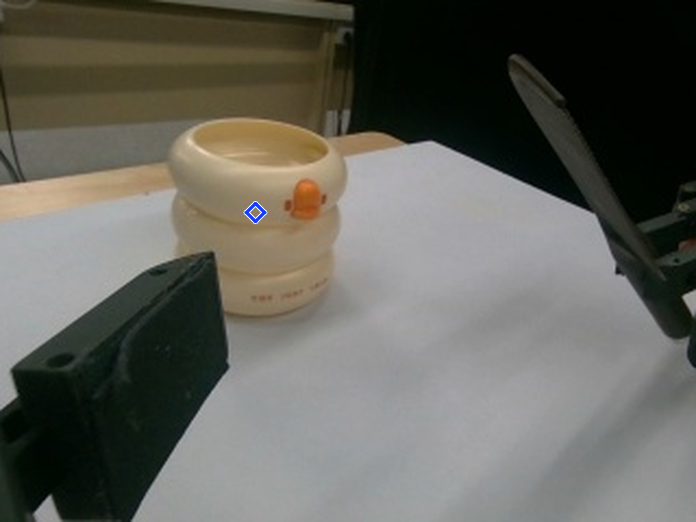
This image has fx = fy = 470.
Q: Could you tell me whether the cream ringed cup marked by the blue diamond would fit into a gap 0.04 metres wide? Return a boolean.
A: false
